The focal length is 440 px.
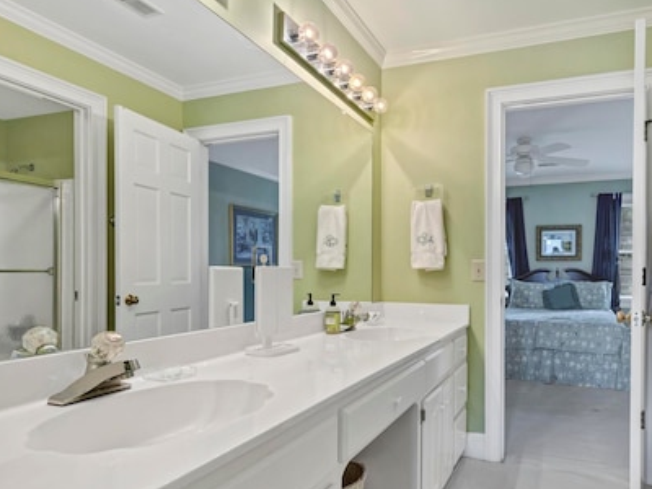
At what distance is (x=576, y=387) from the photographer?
12.2 feet

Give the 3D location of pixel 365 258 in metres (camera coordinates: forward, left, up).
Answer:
(2.55, -0.25, -0.09)

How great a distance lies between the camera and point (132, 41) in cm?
139

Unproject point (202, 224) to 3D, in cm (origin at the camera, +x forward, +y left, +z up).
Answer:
(156, 39, 6)

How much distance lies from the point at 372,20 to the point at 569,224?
466 centimetres

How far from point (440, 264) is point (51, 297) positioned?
6.11 ft

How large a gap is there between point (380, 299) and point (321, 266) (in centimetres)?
64

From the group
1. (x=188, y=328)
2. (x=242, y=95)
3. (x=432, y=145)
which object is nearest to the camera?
(x=188, y=328)

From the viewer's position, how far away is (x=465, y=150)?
2.54 meters

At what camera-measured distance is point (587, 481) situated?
2010 millimetres

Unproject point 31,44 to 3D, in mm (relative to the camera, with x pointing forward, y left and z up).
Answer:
(1151, 632, 433)

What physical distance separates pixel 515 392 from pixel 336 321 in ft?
8.09

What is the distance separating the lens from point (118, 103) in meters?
1.36

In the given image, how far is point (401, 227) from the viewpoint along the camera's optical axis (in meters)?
2.71

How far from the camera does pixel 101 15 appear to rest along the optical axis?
1306 millimetres

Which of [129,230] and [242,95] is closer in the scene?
[129,230]

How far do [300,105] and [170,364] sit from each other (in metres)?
1.24

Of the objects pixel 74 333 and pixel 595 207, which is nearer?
pixel 74 333

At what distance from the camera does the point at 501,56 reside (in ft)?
8.24

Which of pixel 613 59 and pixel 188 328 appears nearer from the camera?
pixel 188 328

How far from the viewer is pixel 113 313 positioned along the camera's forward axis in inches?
50.4

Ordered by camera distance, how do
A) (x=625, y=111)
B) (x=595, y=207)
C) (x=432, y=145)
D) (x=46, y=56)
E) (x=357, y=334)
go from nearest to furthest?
1. (x=46, y=56)
2. (x=357, y=334)
3. (x=432, y=145)
4. (x=625, y=111)
5. (x=595, y=207)

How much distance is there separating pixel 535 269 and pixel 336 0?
16.1ft
